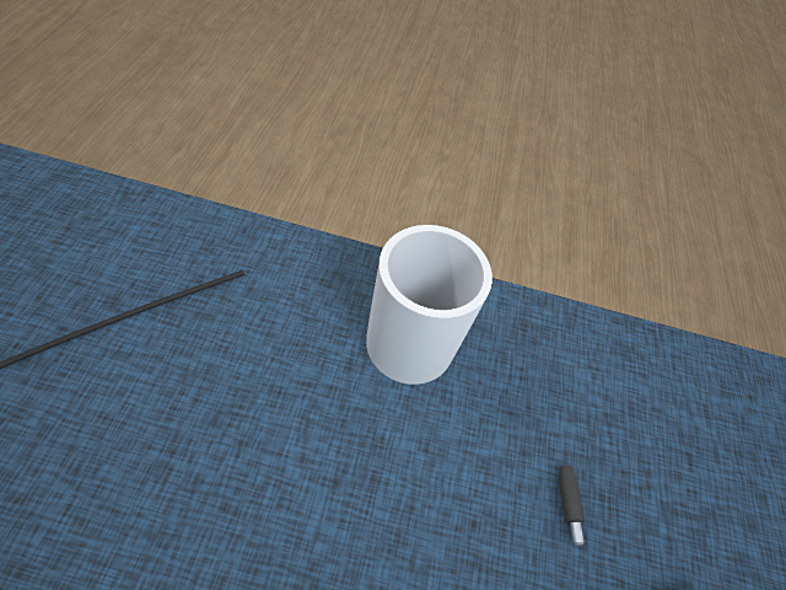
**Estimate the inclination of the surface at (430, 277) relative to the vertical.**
1 degree

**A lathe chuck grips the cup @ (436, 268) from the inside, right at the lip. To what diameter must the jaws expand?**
49 mm

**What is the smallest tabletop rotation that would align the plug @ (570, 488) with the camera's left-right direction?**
89 degrees

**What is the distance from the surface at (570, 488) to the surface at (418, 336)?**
118 mm

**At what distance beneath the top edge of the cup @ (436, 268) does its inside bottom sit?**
75 mm

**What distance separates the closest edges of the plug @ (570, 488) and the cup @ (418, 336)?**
83 mm

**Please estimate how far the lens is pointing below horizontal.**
55 degrees

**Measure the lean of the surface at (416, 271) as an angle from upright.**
0 degrees

